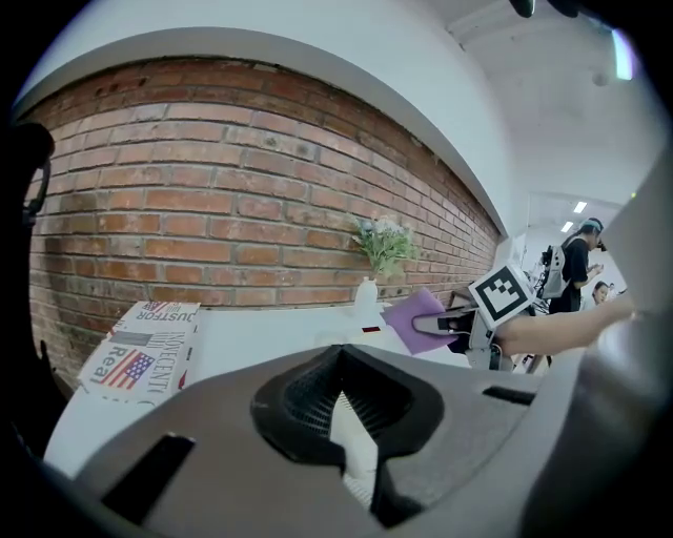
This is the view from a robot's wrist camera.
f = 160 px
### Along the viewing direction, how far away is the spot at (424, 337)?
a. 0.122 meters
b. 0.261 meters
b.

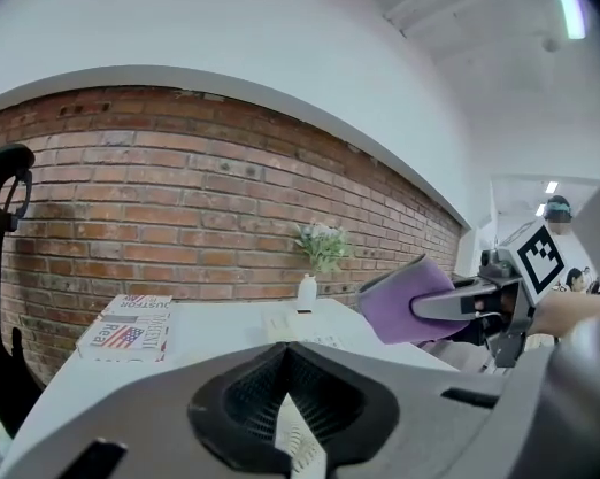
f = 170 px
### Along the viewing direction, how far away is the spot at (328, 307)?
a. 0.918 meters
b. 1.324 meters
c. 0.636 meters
c.

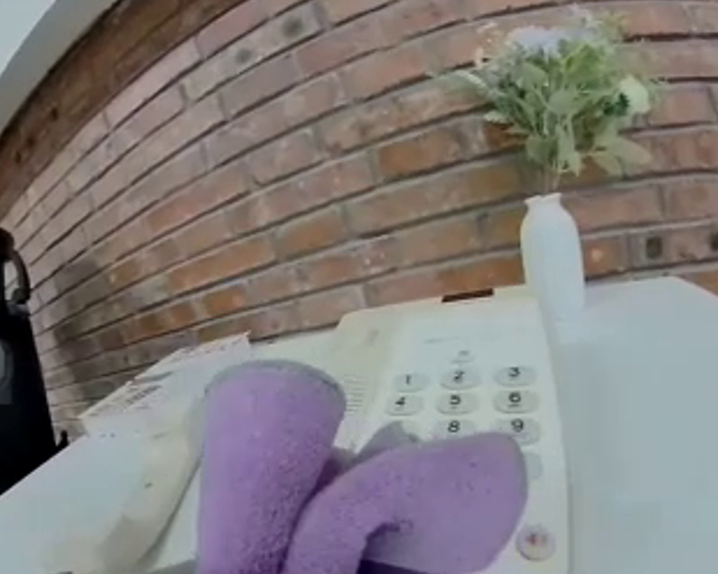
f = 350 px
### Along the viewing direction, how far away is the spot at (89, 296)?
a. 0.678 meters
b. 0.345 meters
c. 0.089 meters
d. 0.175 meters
a.

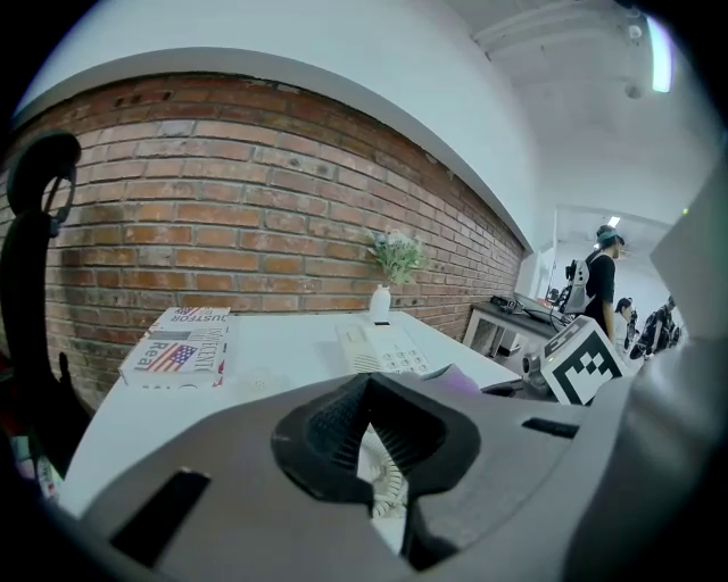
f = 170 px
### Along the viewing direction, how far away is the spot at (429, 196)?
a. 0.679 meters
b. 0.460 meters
a.

